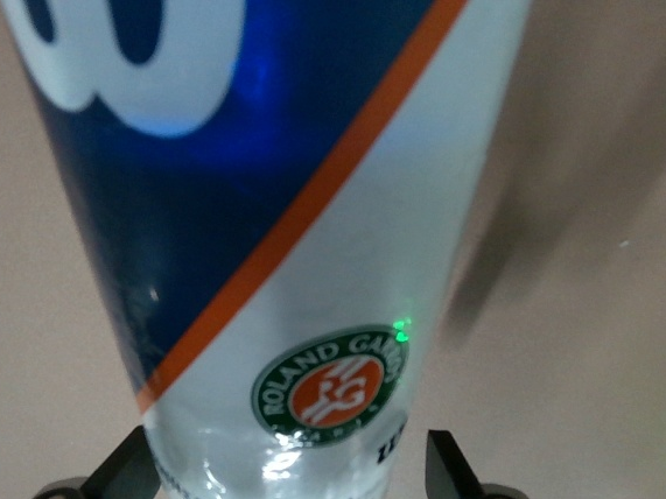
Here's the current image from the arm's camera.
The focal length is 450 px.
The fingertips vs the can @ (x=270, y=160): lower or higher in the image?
lower

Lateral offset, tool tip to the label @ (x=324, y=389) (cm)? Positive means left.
-1

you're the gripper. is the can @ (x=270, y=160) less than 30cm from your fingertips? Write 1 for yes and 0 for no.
1

